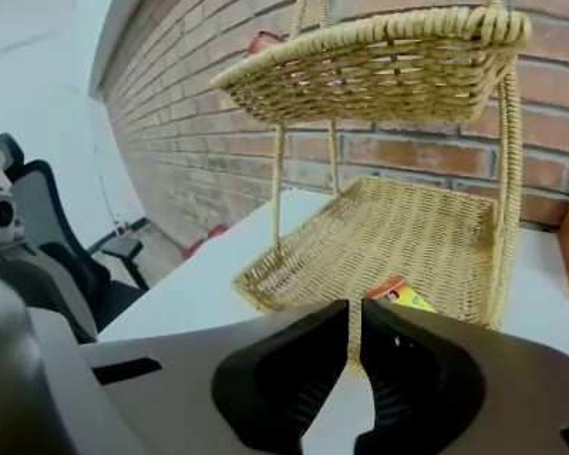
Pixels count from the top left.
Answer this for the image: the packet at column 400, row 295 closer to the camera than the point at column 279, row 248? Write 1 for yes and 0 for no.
1
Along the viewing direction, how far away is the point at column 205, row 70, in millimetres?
Its depth is about 490 mm.
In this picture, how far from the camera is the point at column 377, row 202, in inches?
That's 12.1 in.
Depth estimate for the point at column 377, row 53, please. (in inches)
The depth is 2.0 in.
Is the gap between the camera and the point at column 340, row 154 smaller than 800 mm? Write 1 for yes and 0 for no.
1
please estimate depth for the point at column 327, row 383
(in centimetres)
Roughly 9.3 cm from the viewpoint.
